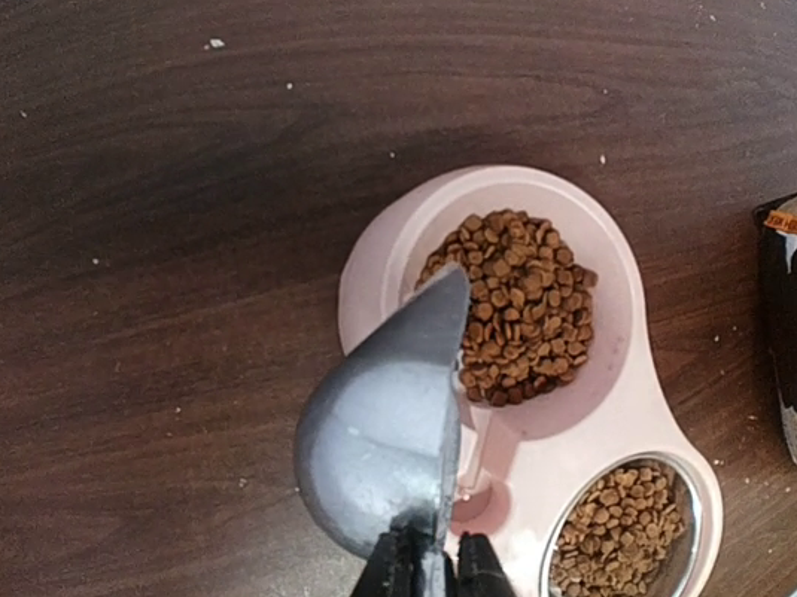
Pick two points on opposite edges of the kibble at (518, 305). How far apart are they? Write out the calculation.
Physical span ≈ 9.8 cm
Endpoints: (480, 217), (554, 388)
Span in the image = √((554 - 480)² + (388 - 217)²) = 186 px
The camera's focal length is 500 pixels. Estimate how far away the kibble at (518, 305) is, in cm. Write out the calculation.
Distance = focal length · physical span / span in the image = 500 · 9.8 / 186 = 26.3 cm
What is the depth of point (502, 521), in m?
0.216
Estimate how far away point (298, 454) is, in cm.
10.2
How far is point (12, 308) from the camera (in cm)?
21.1
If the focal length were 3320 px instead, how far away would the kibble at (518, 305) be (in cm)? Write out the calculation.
Distance = focal length · physical span / span in the image = 3320 · 9.8 / 186 = 174.9 cm
